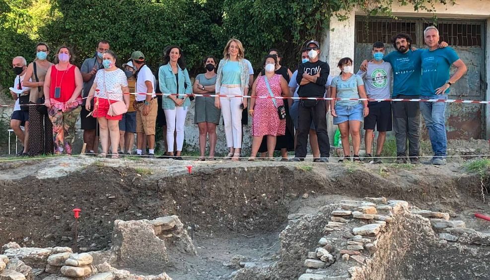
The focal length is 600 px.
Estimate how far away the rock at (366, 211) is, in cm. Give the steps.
Endpoints: (357, 210), (377, 211)
Actual size ≈ 23.1 cm
Size in the image = sqrt((377 - 357)^2 + (211 - 210)^2) = 20 px
Distance = focal length * actual size / size in the image = 600 * 23.1 / 20 = 693.0 cm
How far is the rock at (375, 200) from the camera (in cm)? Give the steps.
Endpoints: (363, 200), (387, 200)
Actual size ≈ 29.7 cm
Size in the image = 387 - 363 = 24 px
Distance = focal length * actual size / size in the image = 600 * 29.7 / 24 = 742.5 cm
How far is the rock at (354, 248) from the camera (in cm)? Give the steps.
Endpoints: (346, 247), (363, 248)
Actual size ≈ 18.3 cm
Size in the image = sqrt((363 - 346)^2 + (248 - 247)^2) = 17 px
Distance = focal length * actual size / size in the image = 600 * 18.3 / 17 = 645.9 cm
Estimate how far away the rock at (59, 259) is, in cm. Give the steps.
Endpoints: (47, 257), (71, 254)
Actual size ≈ 25.8 cm
Size in the image = sqrt((71 - 47)^2 + (257 - 254)^2) = 24 px
Distance = focal length * actual size / size in the image = 600 * 25.8 / 24 = 645.0 cm
